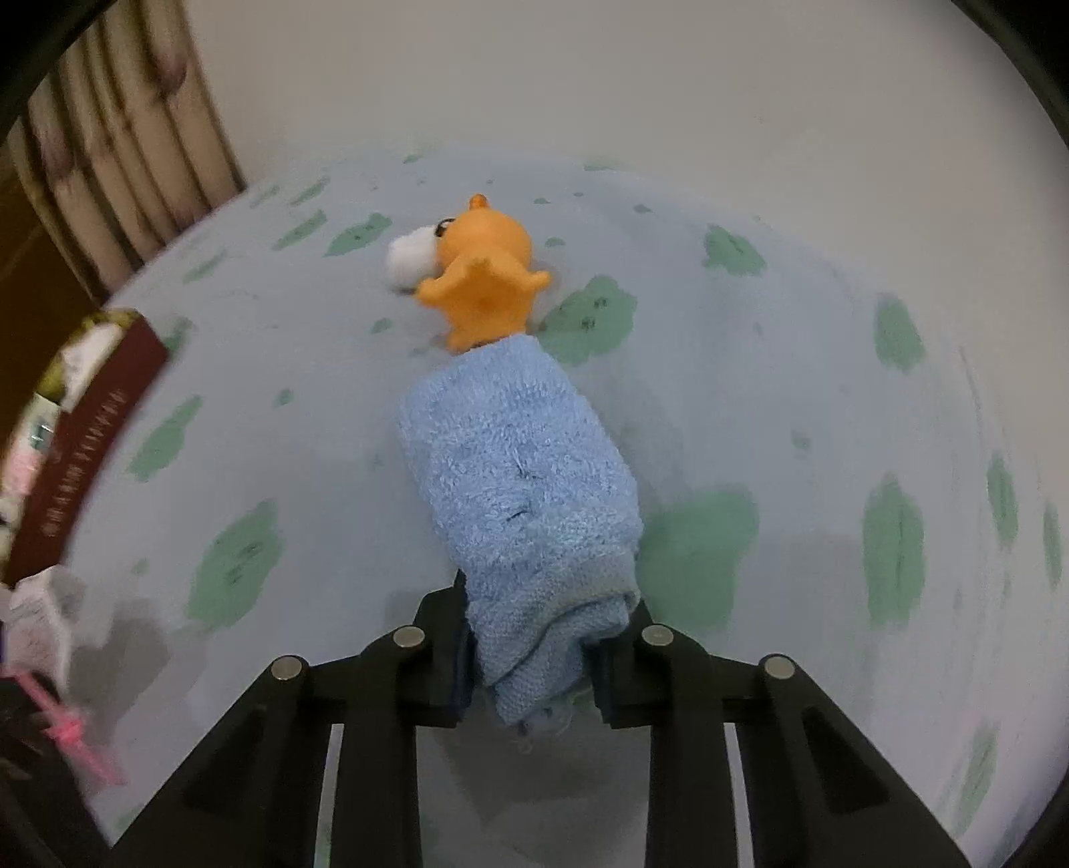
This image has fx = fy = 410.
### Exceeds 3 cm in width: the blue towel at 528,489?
yes

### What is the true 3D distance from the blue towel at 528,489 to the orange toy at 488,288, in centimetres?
10.1

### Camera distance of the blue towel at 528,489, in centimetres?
10.2

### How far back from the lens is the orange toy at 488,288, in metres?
0.163

